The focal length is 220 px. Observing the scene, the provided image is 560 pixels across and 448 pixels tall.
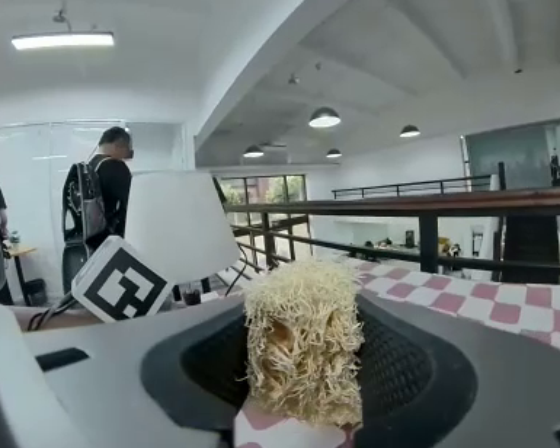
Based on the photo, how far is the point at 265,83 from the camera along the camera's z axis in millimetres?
4149

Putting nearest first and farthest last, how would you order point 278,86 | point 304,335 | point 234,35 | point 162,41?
point 304,335
point 234,35
point 162,41
point 278,86

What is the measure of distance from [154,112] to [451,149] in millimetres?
6826

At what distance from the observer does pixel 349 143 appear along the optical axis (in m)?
7.233

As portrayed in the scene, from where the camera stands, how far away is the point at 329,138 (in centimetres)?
703.1

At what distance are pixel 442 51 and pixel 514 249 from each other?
4.343m

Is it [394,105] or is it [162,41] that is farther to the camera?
[394,105]

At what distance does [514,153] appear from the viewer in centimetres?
337.9

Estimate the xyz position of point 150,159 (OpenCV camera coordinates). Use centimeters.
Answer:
(-211.4, -97.7, 326.9)

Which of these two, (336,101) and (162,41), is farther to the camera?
(336,101)

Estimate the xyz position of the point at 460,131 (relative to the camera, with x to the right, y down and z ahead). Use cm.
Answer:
(469.2, -231.8, 426.0)

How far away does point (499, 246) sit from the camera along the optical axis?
10.154ft

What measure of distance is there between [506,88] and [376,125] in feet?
13.109

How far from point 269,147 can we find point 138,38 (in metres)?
4.236

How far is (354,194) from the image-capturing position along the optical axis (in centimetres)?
753.5

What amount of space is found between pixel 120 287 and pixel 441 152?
6.863 m

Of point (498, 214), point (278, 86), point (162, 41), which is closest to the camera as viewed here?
point (498, 214)

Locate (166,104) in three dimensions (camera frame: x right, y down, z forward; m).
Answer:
(-1.845, -1.809, 3.019)

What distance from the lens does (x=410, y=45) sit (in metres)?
2.825

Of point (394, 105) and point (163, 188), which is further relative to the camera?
point (394, 105)

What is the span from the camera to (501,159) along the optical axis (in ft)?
12.153

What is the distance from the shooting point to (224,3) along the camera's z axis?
1.868 metres

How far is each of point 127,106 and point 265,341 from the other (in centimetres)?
396.5
